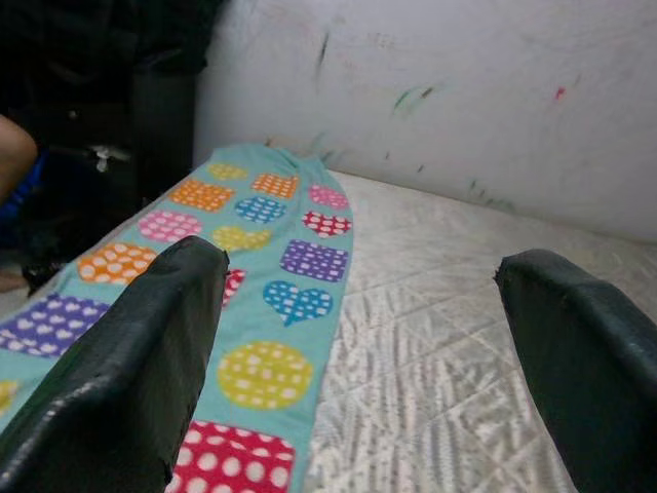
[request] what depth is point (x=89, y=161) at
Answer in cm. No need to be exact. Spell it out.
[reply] one hundred nine centimetres
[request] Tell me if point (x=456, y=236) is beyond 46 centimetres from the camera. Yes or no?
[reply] yes
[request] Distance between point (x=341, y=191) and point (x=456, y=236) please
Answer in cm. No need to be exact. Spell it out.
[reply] thirty-three centimetres
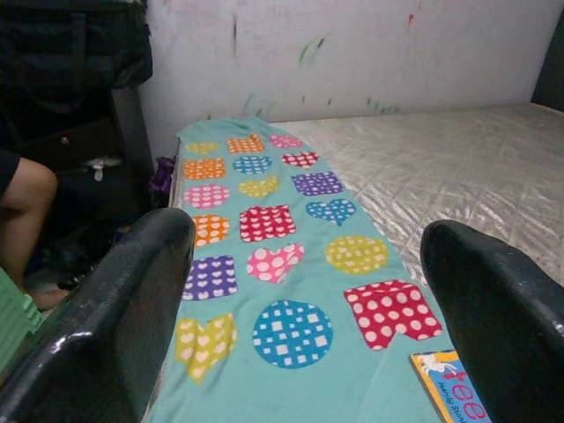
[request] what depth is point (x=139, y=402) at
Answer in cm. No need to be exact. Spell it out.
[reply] seven centimetres
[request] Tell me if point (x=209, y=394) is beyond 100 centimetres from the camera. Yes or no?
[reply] no
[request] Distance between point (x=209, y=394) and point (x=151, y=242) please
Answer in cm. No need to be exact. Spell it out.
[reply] forty-six centimetres
